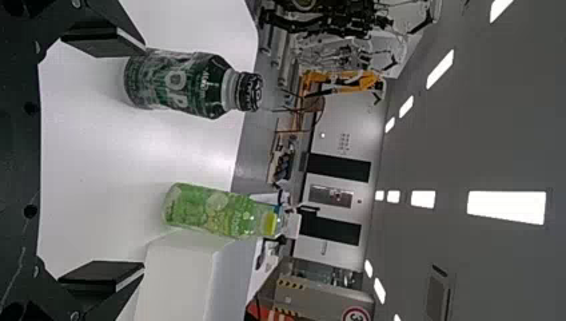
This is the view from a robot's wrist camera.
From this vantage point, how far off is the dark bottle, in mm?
about 262 millimeters

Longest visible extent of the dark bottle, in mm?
about 133 millimeters

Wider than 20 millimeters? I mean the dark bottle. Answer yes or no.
yes

